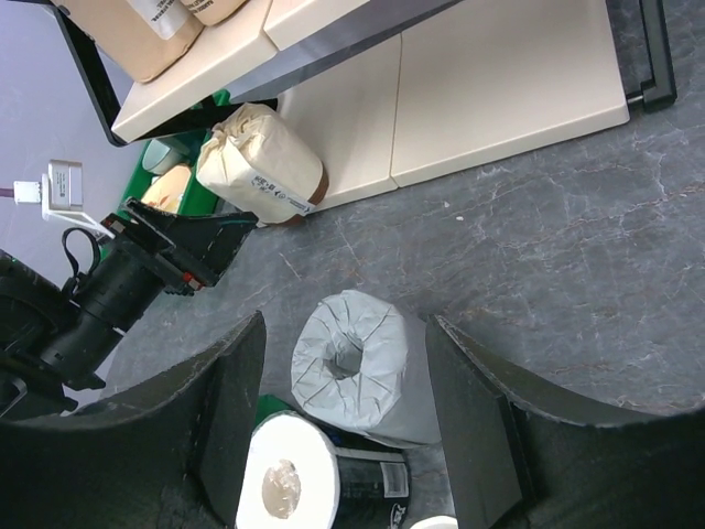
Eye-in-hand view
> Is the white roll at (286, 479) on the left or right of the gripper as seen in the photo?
left
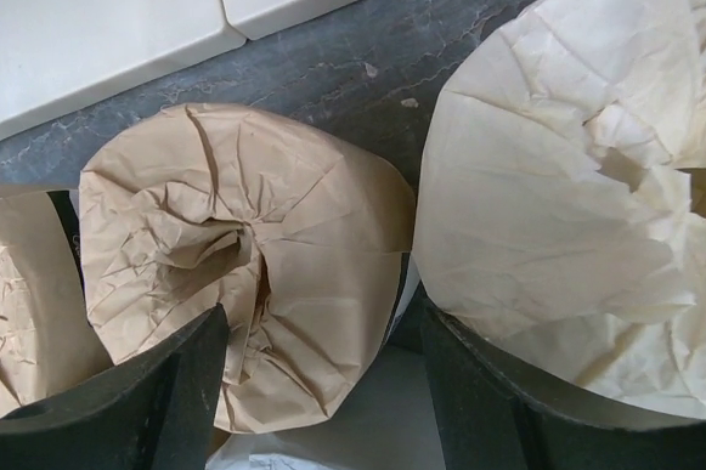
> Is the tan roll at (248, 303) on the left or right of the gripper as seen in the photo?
left
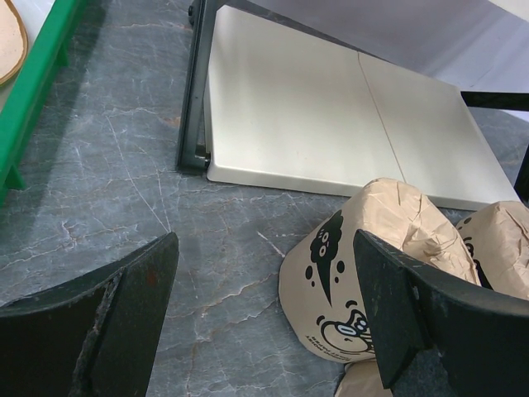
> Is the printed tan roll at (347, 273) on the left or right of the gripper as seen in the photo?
right
